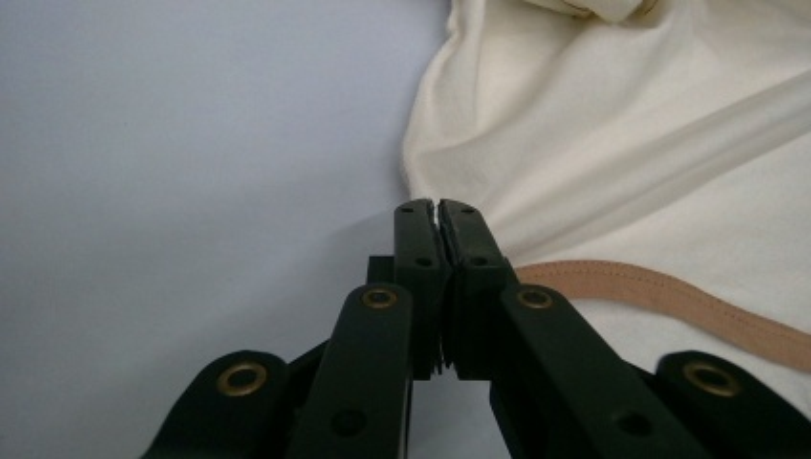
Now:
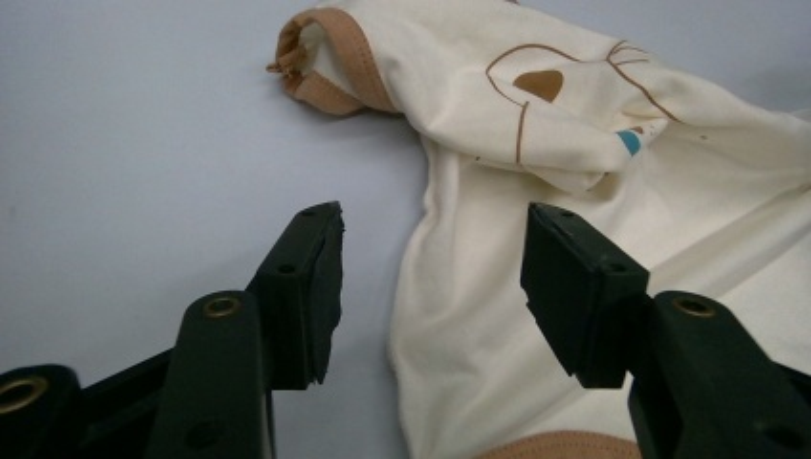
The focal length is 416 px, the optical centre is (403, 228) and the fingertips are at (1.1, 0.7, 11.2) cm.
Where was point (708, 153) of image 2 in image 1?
[764, 5]
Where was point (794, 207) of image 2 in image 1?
out of view
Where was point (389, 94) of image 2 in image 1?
out of view
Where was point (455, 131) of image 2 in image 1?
out of view
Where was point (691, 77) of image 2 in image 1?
out of view
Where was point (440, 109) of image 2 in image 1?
out of view
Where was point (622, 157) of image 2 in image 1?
out of view
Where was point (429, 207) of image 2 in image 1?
[453, 30]
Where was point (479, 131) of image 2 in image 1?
out of view
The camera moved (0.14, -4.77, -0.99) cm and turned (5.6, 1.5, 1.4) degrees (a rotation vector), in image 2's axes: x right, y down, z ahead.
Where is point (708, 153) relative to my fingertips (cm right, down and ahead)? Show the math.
Same point in image 1: (764, 5)
Lens distortion: small
With the camera's turn undone = (764, 5) rotated by (-5.6, -1.5, -1.4) degrees = (725, 51)
Shift in y = 51 - 153 = -102 px
Pixels from centre = 51 - 228 = -177 px
Depth = (focal length * move down - pixels from centre * move ahead) / shift = (416 * (-4.77) - (-177) * (-0.99)) / (-102) = (-1984.32 - 175.23) / (-102) = -2159.55 / (-102) = 21.2 cm
Right of the camera ~ 15.8 cm
Down from the camera ~ -3.9 cm
Offset = (right, down, depth) - fingertips = (15.8, -3.9, 21.2) - (1.1, 0.7, 11.2) = (14.7, -4.6, 10.0) cm
Between the fingers? no
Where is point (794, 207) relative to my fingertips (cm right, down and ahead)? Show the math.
Same point in image 1: out of view, so can't triangulate
Depth by eye ~ 21.1 cm
Right of the camera ~ 20.1 cm
Down from the camera ~ -1.1 cm
Offset = (right, down, depth) - fingertips = (20.1, -1.1, 21.1) - (1.1, 0.7, 11.2) = (19.0, -1.8, 9.9) cm
Between the fingers? no
